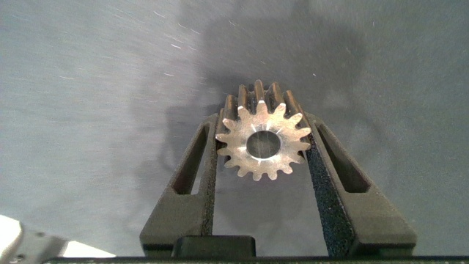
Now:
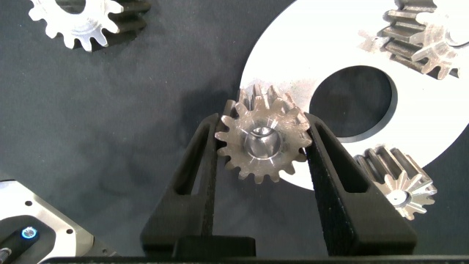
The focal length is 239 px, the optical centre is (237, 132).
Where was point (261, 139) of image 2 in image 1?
moved
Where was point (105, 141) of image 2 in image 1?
out of view
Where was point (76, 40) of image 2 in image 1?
out of view
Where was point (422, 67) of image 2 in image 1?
out of view
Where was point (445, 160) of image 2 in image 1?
out of view
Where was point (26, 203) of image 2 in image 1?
out of view
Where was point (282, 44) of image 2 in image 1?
out of view
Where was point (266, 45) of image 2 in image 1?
out of view
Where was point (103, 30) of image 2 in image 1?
out of view
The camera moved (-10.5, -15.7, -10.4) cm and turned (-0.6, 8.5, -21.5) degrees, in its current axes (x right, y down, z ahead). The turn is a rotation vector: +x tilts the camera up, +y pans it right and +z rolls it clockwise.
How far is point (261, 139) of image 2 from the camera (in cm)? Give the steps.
Same point in image 1: it moved, so can't triangulate
Depth: about 10.5 cm
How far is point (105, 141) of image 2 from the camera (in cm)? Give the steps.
Same point in image 1: out of view, so can't triangulate
Depth: about 18.4 cm
